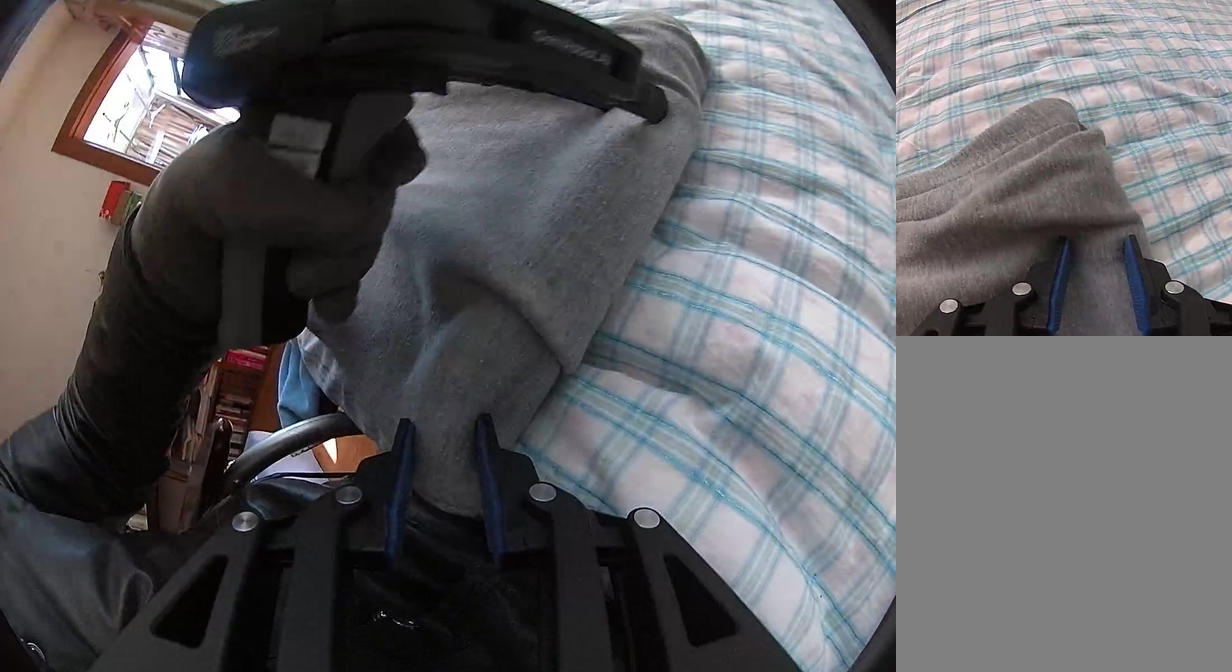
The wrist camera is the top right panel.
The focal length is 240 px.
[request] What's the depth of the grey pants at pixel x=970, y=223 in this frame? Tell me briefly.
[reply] Around 10.7 cm.
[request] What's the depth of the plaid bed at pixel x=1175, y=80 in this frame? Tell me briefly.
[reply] Around 21.3 cm.
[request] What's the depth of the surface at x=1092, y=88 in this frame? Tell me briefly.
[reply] Around 20.2 cm.
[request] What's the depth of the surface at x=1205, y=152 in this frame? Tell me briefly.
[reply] Around 18.5 cm.
